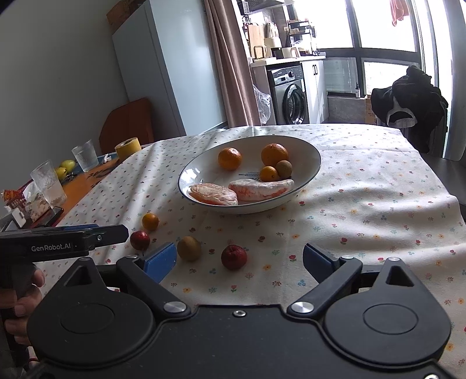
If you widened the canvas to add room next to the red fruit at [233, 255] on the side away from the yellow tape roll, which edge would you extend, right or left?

right

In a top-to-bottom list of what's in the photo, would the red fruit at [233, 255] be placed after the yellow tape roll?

yes

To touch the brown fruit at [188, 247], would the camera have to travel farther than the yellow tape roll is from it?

no

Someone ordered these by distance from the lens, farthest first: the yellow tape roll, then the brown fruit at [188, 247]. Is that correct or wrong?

correct

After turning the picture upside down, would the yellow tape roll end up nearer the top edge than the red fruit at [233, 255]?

no

